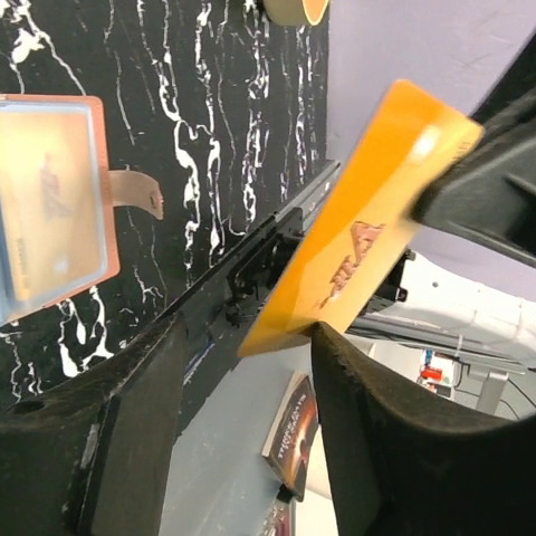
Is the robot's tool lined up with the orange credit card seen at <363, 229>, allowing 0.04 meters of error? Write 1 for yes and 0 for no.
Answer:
0
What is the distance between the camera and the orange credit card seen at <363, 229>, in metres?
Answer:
~0.121 meters.
